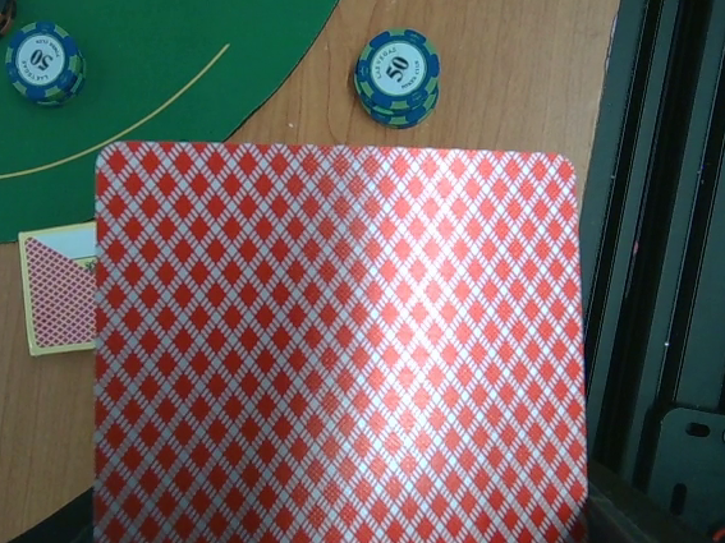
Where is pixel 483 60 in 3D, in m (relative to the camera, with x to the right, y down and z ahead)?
(0.062, -0.108, 0.257)

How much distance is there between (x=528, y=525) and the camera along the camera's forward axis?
65mm

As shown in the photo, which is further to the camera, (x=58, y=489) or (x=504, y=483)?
(x=58, y=489)

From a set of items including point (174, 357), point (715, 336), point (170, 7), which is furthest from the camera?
point (170, 7)

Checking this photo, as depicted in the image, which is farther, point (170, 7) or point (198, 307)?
point (170, 7)

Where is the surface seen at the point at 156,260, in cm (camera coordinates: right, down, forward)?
(-2.5, -0.1, 6.1)

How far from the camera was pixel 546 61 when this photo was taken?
0.835ft

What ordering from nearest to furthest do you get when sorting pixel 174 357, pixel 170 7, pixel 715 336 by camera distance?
pixel 174 357
pixel 715 336
pixel 170 7

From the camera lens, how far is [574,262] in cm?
7.0

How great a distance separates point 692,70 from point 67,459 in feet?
1.279

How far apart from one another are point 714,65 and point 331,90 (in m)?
0.192

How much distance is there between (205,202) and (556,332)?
1.95 inches

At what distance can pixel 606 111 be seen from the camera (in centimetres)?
26.7

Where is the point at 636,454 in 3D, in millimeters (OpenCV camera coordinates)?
(138, 92, 249)

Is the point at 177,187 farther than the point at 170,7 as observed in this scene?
No

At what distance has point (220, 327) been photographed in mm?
61

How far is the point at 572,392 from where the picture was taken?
0.222 feet

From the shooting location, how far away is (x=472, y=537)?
2.17 inches

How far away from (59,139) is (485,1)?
0.240 m

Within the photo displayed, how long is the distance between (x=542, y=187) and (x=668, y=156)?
0.237 metres

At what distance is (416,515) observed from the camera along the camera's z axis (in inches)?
2.45

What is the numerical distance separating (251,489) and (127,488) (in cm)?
1.4

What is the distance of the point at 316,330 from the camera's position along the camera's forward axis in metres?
0.063
